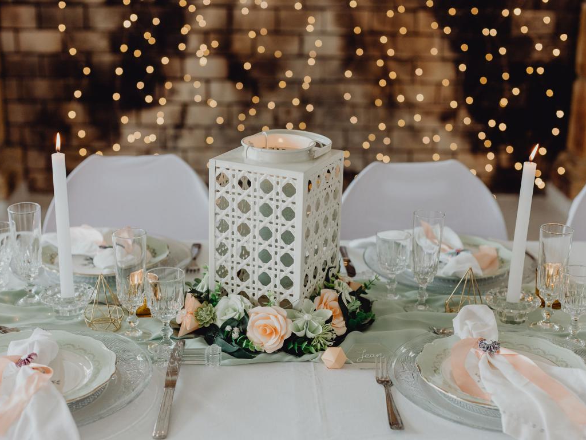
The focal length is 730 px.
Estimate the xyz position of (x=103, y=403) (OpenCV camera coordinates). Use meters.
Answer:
(-0.31, 0.30, 1.18)

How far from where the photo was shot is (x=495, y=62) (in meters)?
4.04

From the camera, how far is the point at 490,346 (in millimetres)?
1225

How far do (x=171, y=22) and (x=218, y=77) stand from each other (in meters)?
0.38

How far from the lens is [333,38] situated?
156 inches

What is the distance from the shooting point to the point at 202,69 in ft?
13.1

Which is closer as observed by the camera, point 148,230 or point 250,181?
point 250,181

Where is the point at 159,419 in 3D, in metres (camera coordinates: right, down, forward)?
(-0.21, 0.31, 1.15)

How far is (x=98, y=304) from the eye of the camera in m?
1.56

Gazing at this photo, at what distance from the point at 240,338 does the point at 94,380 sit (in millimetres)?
279

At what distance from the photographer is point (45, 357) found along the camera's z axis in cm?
118

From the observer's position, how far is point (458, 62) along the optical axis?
4022 millimetres

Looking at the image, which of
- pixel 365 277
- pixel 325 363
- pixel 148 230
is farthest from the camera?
pixel 148 230

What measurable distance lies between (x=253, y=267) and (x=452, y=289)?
51cm

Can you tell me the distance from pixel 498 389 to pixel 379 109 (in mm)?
3074

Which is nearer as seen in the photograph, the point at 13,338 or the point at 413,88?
the point at 13,338

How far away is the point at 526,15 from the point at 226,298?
3.21m

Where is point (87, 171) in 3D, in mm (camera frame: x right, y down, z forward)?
(-652, -153, 2317)

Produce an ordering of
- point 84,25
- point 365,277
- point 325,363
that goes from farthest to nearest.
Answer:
point 84,25, point 365,277, point 325,363

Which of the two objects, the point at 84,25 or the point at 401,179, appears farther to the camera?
the point at 84,25

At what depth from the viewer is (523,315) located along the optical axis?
1.51m

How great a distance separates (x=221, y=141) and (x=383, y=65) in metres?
1.00

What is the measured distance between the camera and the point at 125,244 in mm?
1357
